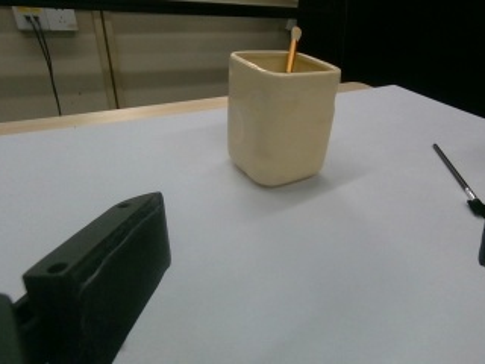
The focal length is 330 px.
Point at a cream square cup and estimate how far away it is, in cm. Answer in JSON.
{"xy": [281, 102], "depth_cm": 26.4}
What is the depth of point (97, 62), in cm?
126.6
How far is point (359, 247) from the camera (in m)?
0.261
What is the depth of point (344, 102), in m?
0.571
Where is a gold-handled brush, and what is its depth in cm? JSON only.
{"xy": [296, 32], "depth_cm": 33.0}
